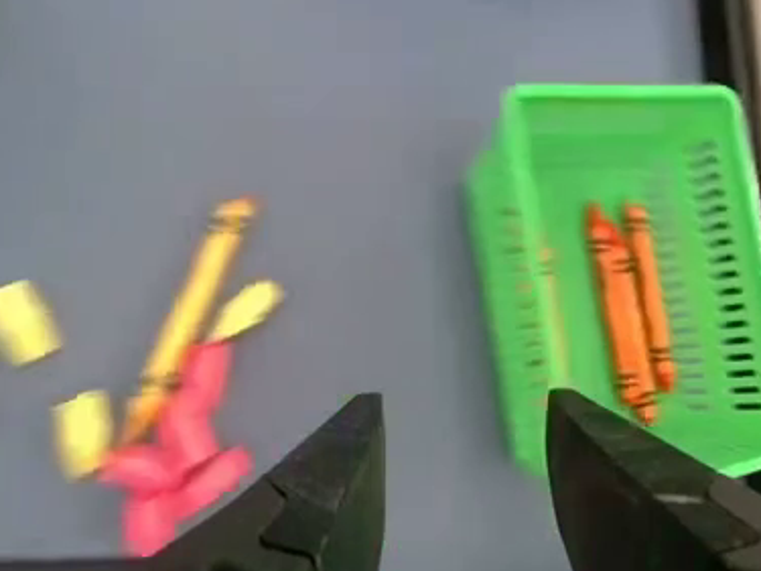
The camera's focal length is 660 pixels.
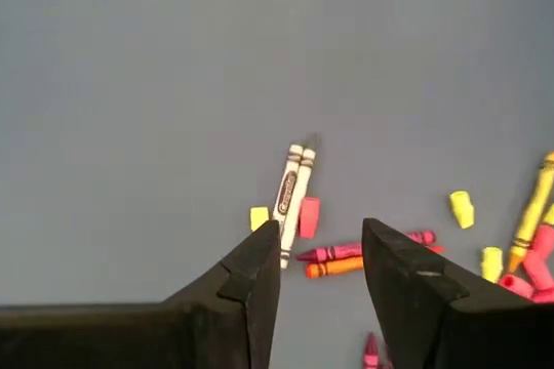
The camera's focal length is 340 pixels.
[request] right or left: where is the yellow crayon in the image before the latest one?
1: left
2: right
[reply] 1: left
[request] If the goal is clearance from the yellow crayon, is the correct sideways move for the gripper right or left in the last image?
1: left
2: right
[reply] 1: left
